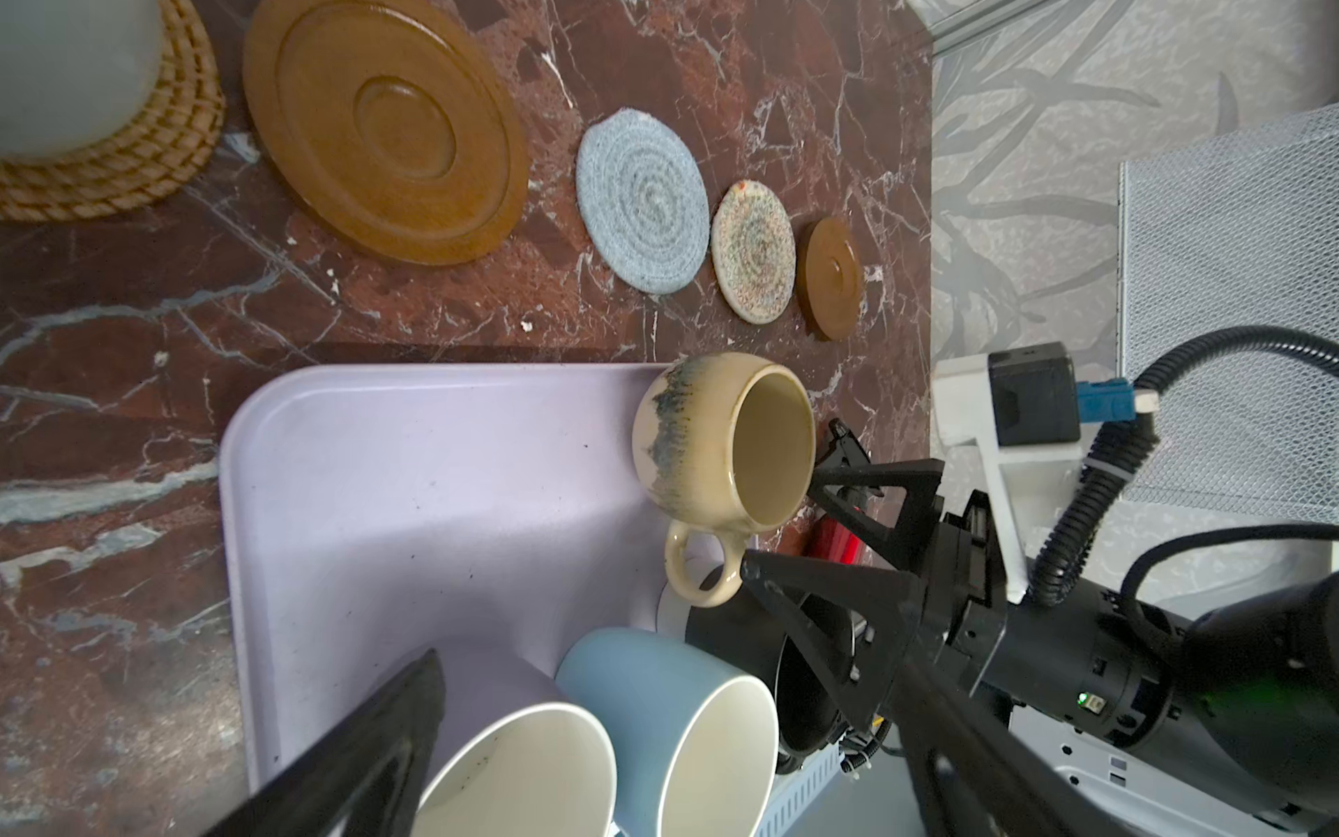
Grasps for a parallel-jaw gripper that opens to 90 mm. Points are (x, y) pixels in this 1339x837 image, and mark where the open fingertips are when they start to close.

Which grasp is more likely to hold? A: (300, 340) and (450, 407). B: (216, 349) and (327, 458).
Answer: B

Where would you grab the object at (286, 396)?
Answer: [[332, 309], [425, 437]]

